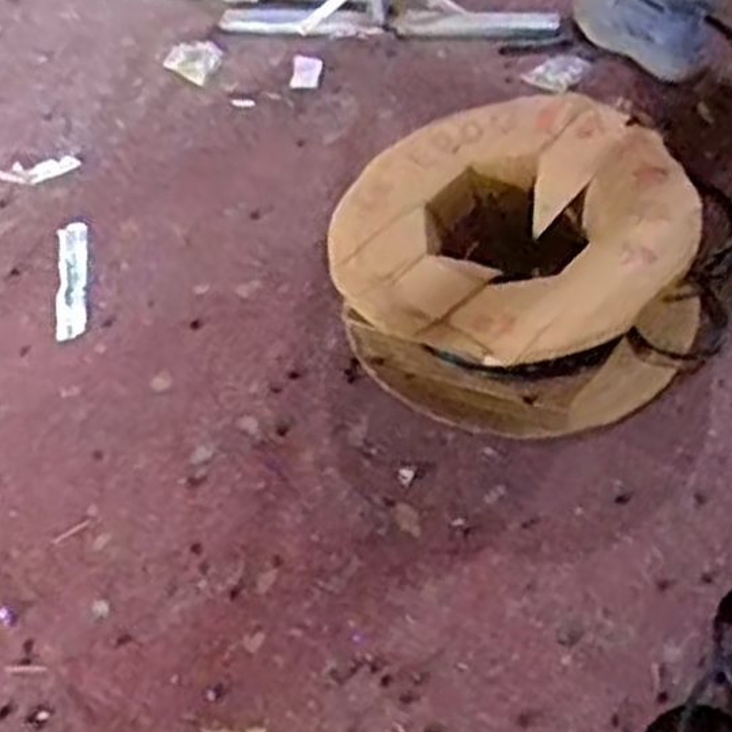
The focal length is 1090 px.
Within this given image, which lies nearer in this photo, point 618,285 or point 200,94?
point 618,285

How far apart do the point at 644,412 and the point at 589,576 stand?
26.4 centimetres

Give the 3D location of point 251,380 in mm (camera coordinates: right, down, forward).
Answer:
(-158, 20, 1534)

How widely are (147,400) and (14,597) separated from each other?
30.9 cm

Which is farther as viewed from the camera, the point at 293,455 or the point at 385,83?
the point at 385,83

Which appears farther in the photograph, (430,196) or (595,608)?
(430,196)

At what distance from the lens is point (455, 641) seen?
125.2cm

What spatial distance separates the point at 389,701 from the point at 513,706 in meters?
0.14

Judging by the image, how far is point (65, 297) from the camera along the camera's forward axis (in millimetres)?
1681

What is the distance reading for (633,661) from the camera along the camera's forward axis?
121.1 cm

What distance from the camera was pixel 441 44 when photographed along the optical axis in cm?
201.7

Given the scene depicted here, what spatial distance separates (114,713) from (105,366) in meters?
0.52

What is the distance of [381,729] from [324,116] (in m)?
1.09

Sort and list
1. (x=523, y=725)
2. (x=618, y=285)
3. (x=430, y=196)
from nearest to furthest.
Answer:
(x=523, y=725) → (x=618, y=285) → (x=430, y=196)

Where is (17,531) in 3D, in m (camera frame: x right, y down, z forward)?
(-0.441, 0.210, 1.424)

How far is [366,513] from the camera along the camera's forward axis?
137.9 cm

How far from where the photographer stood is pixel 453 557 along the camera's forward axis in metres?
1.32

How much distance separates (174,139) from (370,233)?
0.57 metres

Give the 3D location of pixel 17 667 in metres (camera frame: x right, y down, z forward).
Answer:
(-0.407, 0.353, 1.310)

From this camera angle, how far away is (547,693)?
1203mm

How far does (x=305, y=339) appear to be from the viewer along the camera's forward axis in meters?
1.58

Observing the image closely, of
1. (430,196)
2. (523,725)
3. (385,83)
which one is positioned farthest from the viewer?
(385,83)

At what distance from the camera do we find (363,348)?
1531 millimetres
